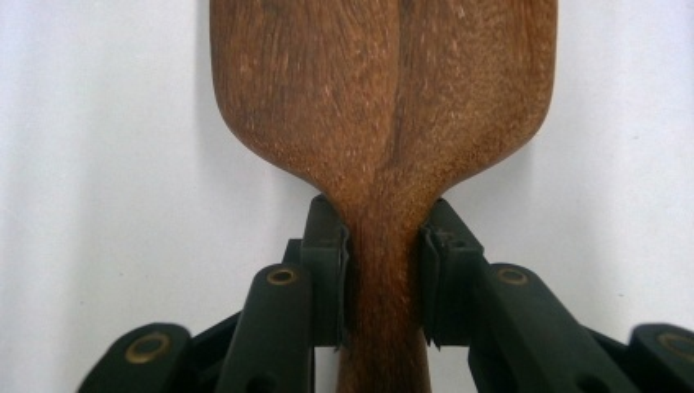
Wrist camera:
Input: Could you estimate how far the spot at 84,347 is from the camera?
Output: 4.3 in
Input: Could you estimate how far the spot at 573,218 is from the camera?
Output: 4.5 in
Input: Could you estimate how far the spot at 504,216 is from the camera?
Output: 4.5 in
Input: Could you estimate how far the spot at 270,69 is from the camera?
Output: 2.9 in
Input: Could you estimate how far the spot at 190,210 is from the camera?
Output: 4.4 in
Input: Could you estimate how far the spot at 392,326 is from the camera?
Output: 2.9 in
